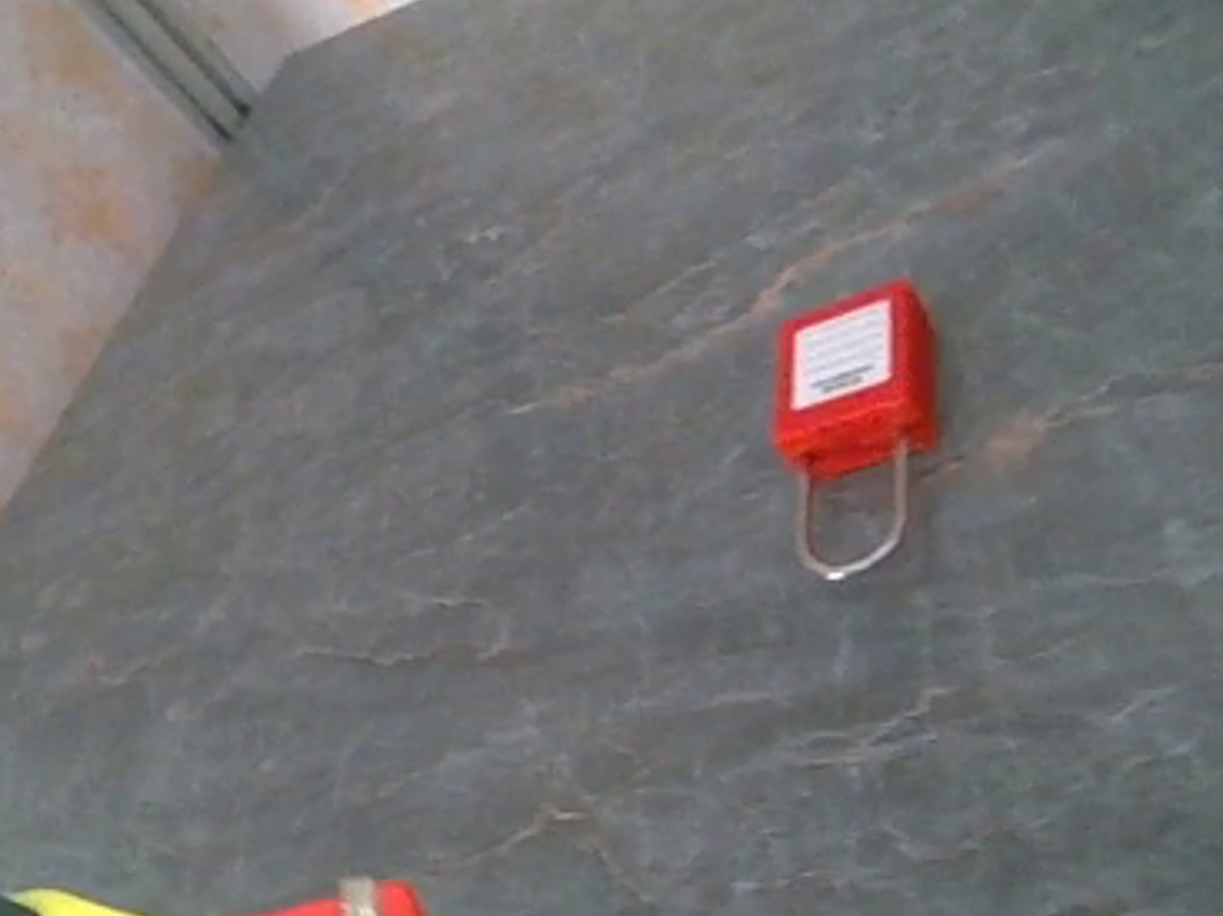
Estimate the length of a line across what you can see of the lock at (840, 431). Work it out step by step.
True size ≈ 4.1 cm
Endpoints: (774, 437), (937, 424)
Size in the image = sqrt((937 - 774)^2 + (437 - 424)^2) = 164 px
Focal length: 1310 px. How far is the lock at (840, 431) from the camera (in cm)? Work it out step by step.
Depth = focal length * true size / size in the image = 1310 * 4.1 / 164 = 32.7 cm
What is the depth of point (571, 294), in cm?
47.5
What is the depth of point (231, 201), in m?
0.731
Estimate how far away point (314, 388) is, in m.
0.553
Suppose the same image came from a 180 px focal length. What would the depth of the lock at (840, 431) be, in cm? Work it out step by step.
Depth = focal length * true size / size in the image = 180 * 4.1 / 164 = 4.5 cm
